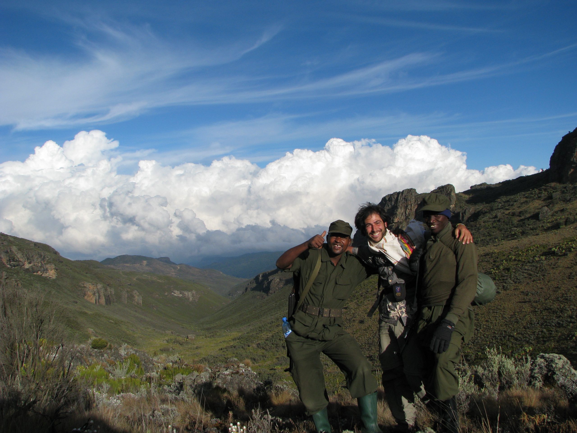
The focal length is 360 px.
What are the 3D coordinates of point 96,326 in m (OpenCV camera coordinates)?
(-25.60, 14.68, 47.53)

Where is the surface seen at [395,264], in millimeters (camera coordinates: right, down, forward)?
(1113, 503, 3717)

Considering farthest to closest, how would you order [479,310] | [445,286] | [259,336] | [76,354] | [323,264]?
[259,336] → [479,310] → [76,354] → [323,264] → [445,286]

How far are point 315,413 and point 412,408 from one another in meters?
1.05

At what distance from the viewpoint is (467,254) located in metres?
3.35

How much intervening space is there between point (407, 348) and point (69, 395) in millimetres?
4916

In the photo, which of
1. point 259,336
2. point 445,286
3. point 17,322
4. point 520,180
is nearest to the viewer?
point 445,286

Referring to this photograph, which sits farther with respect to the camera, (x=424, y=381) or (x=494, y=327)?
(x=494, y=327)

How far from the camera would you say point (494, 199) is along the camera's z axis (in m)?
52.5

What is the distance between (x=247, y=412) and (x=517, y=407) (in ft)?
13.2

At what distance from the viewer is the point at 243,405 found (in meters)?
6.62

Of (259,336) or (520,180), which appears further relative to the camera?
(520,180)

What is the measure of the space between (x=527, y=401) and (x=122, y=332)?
57291 millimetres

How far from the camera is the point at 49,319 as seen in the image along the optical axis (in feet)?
27.7

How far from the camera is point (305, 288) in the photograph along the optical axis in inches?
156

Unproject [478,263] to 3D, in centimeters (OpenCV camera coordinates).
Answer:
(1592, 397, 2991)

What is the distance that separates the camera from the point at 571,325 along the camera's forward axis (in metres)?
14.1

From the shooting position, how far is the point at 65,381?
17.9 ft

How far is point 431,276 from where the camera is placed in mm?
3479

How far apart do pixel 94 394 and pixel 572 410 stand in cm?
642

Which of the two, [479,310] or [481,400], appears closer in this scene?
[481,400]

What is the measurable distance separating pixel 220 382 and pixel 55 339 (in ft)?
13.0

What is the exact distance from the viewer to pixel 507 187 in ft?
185
